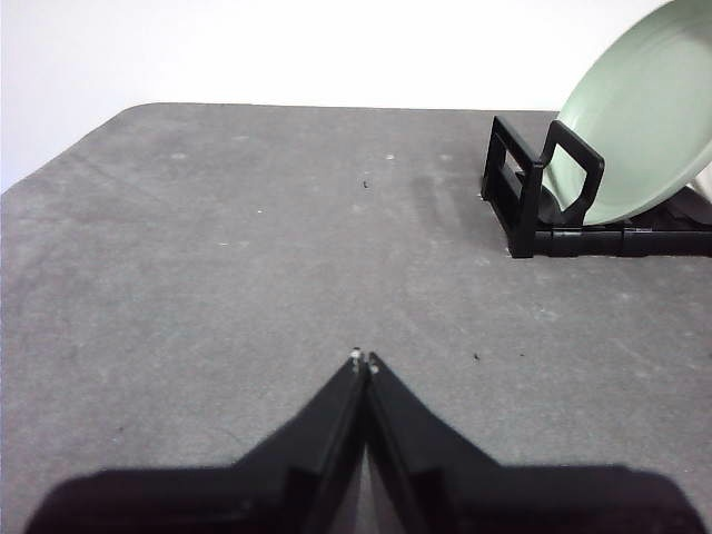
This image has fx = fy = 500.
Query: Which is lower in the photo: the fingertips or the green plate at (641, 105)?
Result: the fingertips
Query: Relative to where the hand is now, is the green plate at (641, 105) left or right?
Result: right
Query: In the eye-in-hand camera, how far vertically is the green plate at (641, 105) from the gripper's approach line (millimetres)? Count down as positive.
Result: -50
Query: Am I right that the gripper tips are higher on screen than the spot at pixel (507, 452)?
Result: yes
